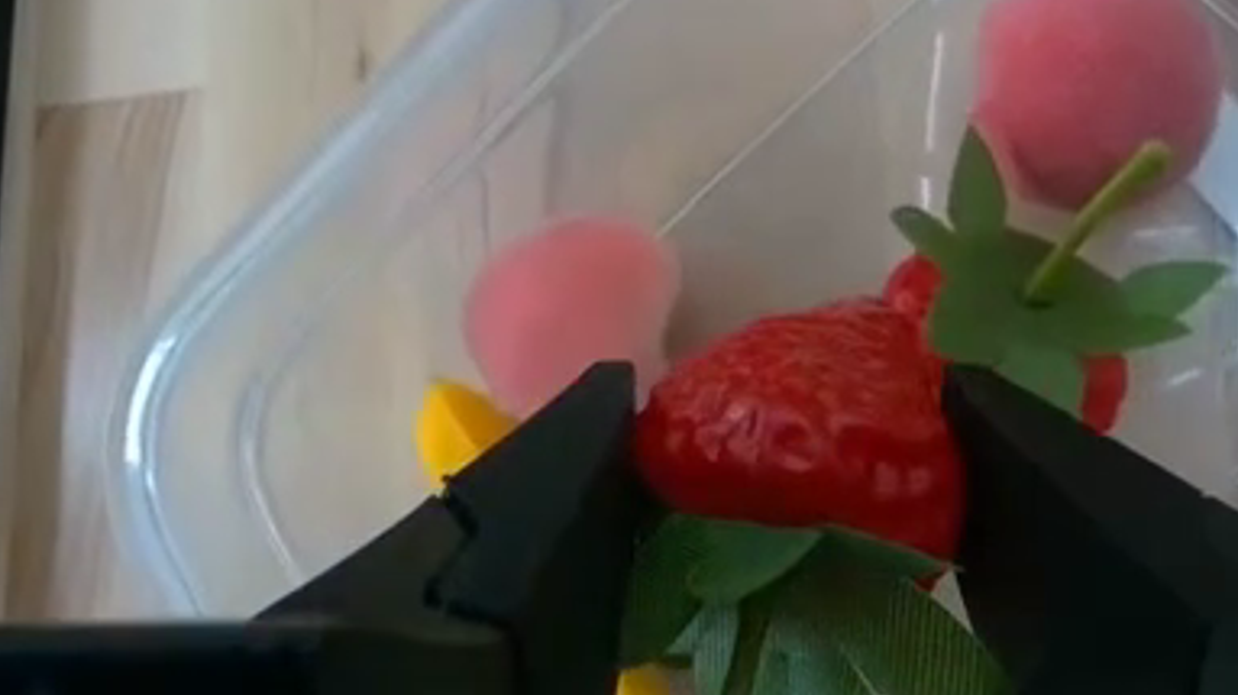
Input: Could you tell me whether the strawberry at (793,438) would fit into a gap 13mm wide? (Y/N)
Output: N
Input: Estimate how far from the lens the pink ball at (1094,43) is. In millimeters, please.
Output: It's roughly 128mm from the lens.
